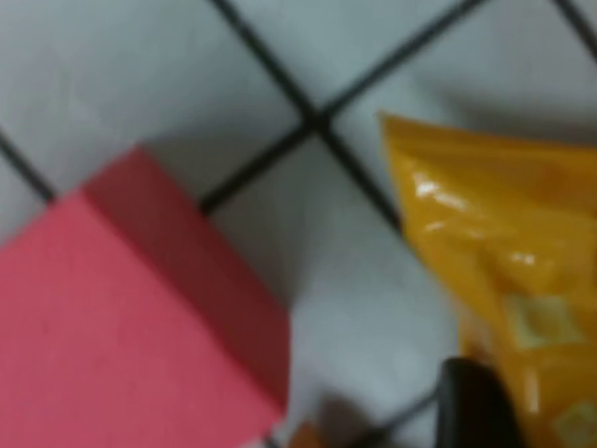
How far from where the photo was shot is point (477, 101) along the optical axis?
0.134 m

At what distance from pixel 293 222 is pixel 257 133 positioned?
0.017m

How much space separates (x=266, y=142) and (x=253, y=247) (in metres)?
0.018

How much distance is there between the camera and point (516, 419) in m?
0.097

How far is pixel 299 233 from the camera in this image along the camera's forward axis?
13.8 centimetres

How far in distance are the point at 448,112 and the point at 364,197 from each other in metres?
0.020

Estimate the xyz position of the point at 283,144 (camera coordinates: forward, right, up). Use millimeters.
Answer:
(135, -2, 13)

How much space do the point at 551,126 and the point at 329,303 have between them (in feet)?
0.158

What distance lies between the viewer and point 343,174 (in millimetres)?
136

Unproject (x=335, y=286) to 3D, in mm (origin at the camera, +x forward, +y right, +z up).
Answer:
(140, 6, -11)

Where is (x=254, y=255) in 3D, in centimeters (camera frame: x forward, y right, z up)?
(13.9, -0.8, -0.6)

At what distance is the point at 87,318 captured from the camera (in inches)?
3.96

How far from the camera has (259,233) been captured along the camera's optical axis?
13.8cm

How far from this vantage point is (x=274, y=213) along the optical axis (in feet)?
0.458

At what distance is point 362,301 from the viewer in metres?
0.141

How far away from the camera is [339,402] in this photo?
14.5 centimetres
